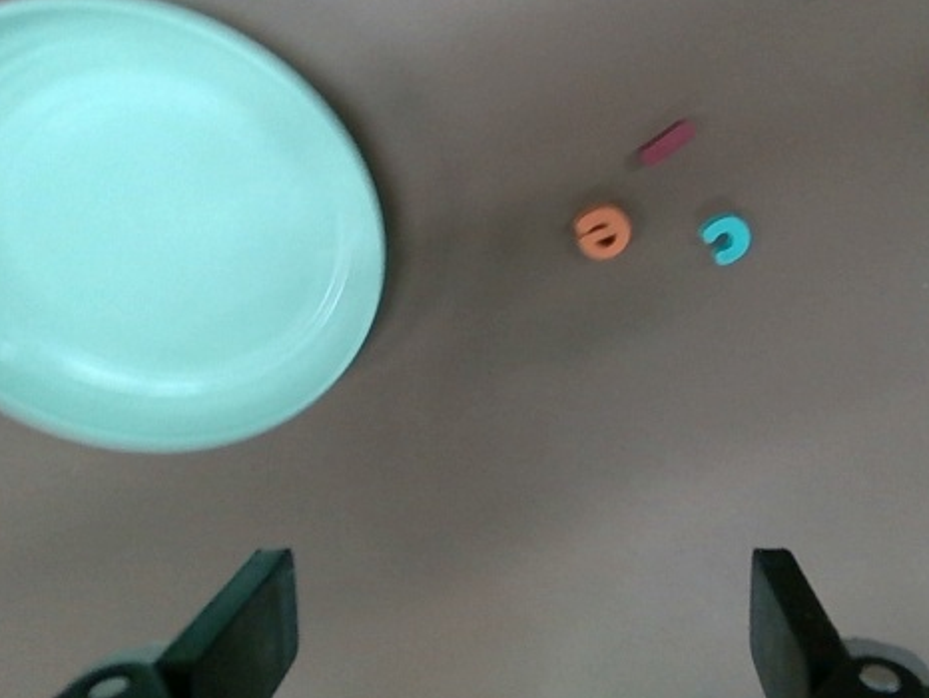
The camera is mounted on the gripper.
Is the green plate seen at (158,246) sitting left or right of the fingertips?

Left

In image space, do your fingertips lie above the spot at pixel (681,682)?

Yes

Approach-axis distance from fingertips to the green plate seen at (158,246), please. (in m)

0.176 meters

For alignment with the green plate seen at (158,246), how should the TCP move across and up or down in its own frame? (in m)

0.171 meters left and 0.059 meters up

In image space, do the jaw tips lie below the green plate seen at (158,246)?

Yes

